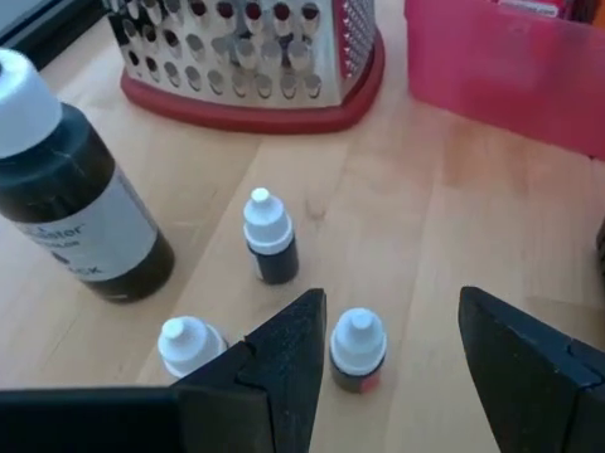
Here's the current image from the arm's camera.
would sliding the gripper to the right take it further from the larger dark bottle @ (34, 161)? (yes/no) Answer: yes
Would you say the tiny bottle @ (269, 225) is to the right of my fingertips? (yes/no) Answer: no
